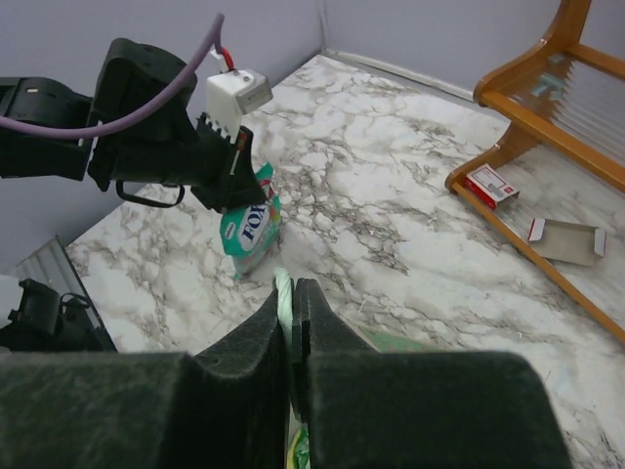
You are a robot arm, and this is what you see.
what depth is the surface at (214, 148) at approximately 40.3 centimeters
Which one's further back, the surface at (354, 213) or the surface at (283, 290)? the surface at (354, 213)
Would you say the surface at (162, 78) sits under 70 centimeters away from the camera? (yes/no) yes
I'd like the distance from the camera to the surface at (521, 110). approximately 42.9 centimeters
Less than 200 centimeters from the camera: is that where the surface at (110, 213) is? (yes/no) yes
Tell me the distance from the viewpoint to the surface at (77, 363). approximately 3.4 centimeters
